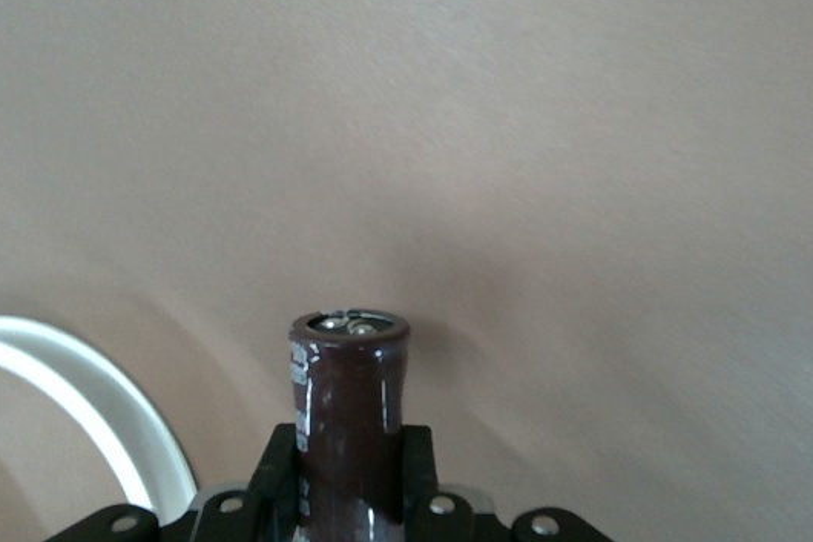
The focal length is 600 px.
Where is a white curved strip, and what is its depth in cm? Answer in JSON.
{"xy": [78, 378], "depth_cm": 20.4}
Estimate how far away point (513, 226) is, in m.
0.173
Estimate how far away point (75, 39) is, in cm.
20.5
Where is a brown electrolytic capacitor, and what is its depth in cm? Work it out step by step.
Position in the image: (347, 352)
Endpoints: (298, 446), (399, 446)
Size in pixels = 399 - 298 = 101 px
Real size ≈ 2.4 cm
Distance = focal length × real size / size in pixels = 600 × 2.4 / 101 = 14.3 cm
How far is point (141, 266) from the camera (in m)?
0.210
